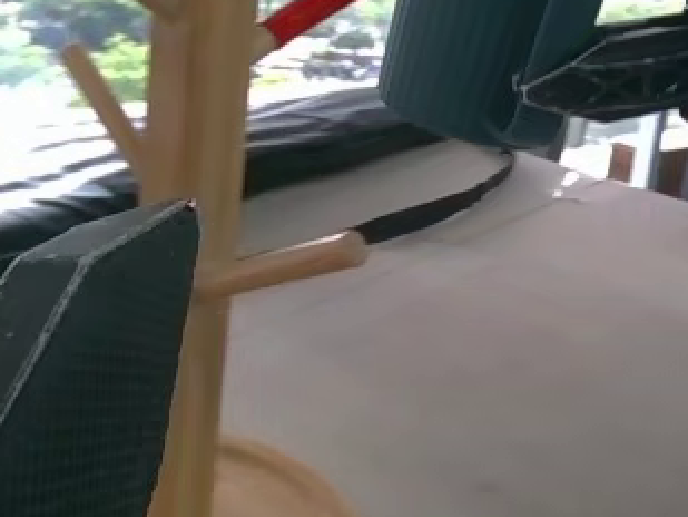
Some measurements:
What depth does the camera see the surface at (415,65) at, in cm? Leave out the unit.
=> 31.9
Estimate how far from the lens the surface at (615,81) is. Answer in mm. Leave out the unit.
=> 284
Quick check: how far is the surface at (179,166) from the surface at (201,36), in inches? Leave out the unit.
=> 1.3
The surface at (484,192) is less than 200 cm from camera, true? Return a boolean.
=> True
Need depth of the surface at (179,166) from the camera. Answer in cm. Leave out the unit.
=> 22.5
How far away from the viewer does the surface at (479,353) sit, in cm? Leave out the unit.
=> 46.9
